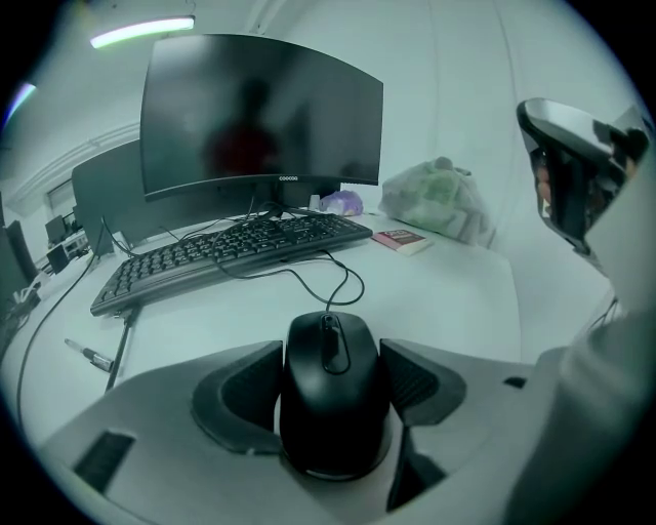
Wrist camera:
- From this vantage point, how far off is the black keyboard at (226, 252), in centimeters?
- That's 17.1cm.
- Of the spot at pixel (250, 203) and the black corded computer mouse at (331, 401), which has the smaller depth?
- The black corded computer mouse at (331, 401) is closer.
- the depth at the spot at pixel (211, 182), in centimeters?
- I'd say 24.2cm.
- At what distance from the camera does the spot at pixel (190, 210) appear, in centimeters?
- 30.2cm from the camera.
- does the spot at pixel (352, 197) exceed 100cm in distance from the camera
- no
